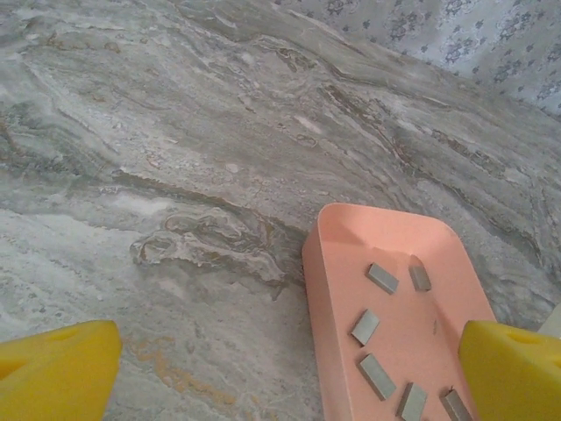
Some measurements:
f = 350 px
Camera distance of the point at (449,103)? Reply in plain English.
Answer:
The point at (449,103) appears at a camera distance of 527 mm.
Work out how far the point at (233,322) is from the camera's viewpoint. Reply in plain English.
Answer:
As far as I can tell, the point at (233,322) is 217 mm from the camera.
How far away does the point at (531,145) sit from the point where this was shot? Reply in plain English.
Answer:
The point at (531,145) appears at a camera distance of 556 mm.
